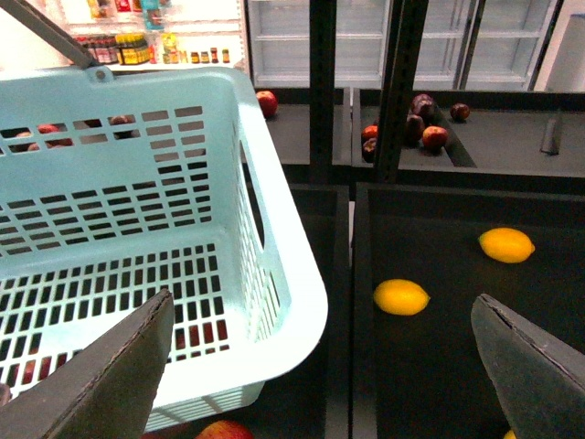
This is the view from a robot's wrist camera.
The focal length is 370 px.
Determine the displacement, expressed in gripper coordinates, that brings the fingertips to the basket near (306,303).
1 mm to the left; 55 mm down; 61 mm forward
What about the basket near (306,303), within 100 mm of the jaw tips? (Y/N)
Y
